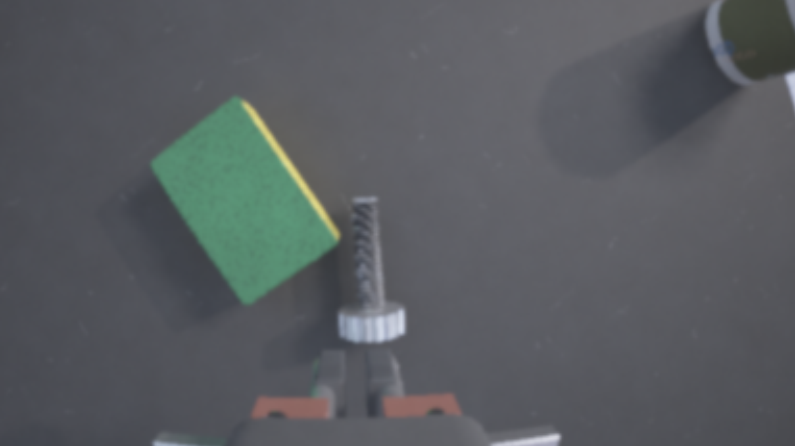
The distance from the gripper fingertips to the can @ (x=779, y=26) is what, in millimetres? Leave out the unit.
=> 341
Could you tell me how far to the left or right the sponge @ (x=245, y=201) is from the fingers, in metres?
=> left: 0.06
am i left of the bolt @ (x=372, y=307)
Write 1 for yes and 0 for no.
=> 1
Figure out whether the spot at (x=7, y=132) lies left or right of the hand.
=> left
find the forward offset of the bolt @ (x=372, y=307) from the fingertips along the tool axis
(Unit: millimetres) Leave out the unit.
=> 110
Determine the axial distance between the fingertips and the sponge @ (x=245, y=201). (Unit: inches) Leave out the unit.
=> 4
